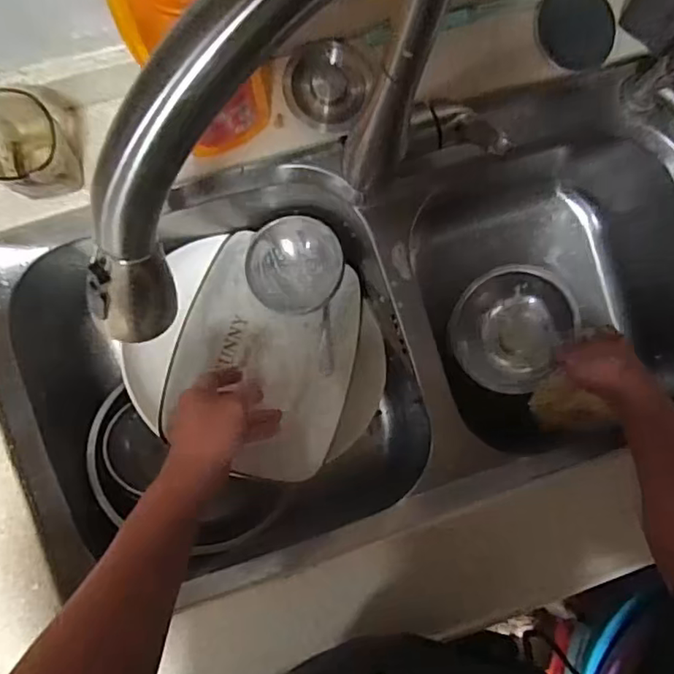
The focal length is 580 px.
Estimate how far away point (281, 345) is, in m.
0.655
